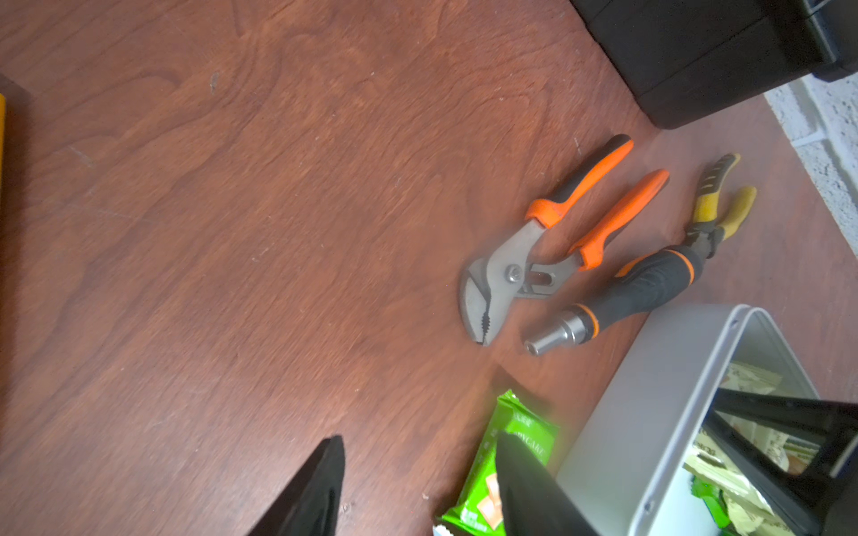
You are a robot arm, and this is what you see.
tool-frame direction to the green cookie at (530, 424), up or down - Down.
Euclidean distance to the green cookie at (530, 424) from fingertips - 0.11 meters.
